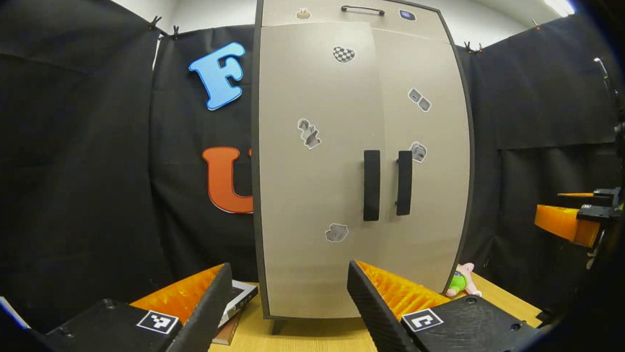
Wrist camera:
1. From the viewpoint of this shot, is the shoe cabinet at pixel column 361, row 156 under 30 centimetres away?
No.
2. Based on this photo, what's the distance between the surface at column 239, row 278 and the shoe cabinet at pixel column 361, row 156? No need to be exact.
89 centimetres.
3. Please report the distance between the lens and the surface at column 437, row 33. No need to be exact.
45 centimetres.
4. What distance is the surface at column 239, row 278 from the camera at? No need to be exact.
95 centimetres.
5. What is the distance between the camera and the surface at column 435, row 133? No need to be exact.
46 centimetres.
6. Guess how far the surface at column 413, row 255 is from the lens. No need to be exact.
50 centimetres.
